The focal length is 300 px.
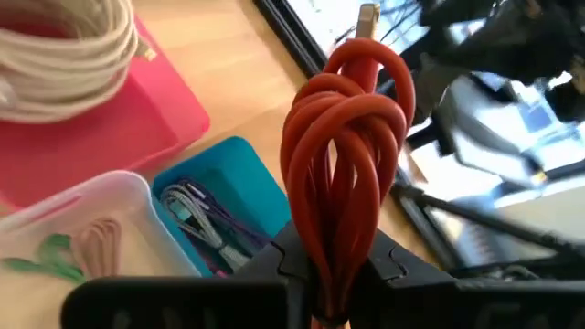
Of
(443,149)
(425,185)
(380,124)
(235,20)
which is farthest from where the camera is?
(443,149)

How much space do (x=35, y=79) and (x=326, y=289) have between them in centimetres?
27.1

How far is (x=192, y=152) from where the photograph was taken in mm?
372

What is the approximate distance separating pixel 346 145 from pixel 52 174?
0.32m

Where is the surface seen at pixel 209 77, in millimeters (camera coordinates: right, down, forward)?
(-126, -133, 436)

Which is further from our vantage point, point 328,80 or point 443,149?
point 443,149

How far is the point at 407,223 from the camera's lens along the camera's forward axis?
1.947 feet

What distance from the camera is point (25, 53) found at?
8.35 inches

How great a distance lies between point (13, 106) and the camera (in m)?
0.23

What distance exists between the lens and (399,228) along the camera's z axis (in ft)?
1.88

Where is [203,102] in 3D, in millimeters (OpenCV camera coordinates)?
(-128, -90, 412)

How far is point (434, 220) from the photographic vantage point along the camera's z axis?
2.030ft

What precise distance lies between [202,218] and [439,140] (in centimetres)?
65.4

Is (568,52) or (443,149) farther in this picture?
(443,149)

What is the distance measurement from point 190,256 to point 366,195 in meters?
0.24

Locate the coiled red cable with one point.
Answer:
(345, 156)

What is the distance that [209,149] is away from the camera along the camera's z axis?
320mm

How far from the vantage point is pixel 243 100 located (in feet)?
1.50
